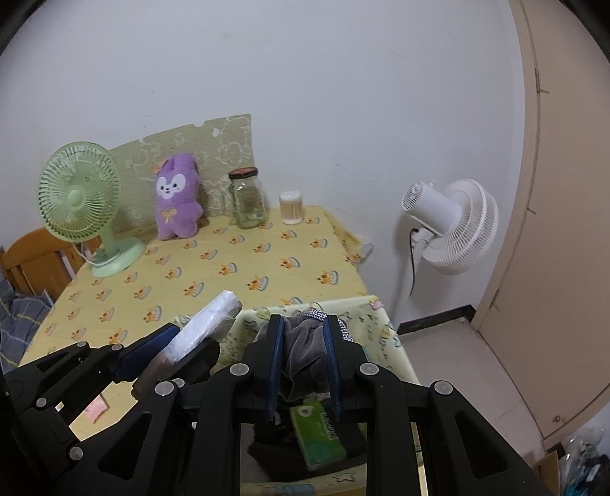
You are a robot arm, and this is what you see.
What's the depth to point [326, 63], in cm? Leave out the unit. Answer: 50.5
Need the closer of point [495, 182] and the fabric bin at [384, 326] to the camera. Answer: fabric bin at [384, 326]
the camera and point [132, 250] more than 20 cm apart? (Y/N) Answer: Y.
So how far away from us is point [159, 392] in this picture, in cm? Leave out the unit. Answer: 6.0
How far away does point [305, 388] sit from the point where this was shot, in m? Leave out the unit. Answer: 0.107
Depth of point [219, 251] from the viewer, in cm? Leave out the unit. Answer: 49.5
